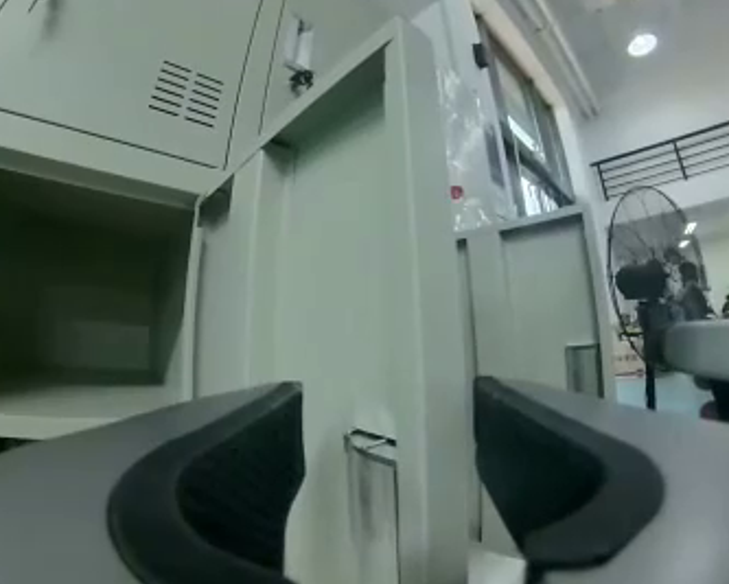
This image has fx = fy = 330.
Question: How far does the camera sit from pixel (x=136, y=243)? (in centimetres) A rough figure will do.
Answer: 54 cm.

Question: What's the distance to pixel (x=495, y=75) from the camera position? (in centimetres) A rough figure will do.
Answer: 297 cm.

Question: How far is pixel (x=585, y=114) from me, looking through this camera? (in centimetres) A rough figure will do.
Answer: 508 cm.

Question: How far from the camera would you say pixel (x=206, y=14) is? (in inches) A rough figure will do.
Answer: 11 in.

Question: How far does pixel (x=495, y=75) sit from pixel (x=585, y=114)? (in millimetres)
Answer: 3759 mm.

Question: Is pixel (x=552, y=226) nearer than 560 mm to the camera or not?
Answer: Yes.

